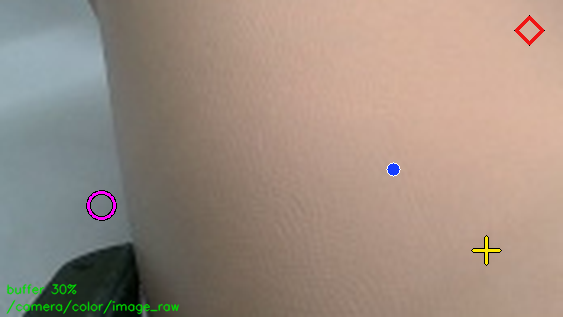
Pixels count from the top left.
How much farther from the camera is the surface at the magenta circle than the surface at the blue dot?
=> 10.8 cm.
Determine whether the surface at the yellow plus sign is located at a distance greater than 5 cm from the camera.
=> Yep.
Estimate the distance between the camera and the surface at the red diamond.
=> 8.2 cm.
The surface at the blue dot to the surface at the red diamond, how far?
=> 2.4 cm.
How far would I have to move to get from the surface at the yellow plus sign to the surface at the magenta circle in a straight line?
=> 13.2 cm.
